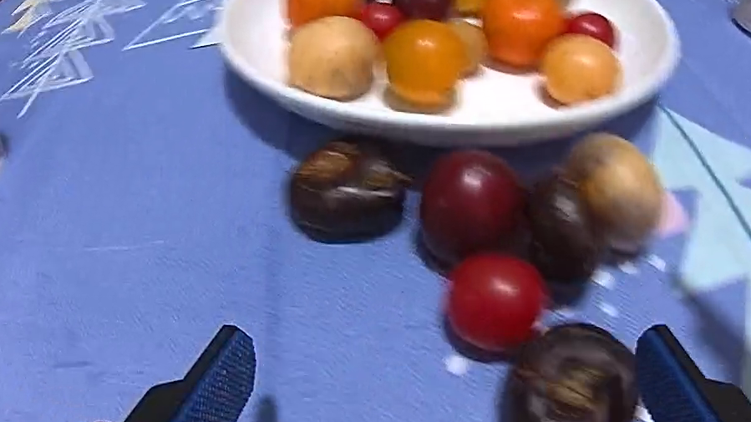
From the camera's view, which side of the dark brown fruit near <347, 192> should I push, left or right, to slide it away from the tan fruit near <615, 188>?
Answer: right
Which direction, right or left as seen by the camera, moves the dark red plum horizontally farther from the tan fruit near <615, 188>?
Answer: left
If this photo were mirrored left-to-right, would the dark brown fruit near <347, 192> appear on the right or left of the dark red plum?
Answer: right
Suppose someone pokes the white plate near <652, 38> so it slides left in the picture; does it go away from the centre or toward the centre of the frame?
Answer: toward the centre
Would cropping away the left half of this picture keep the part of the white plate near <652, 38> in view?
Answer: yes
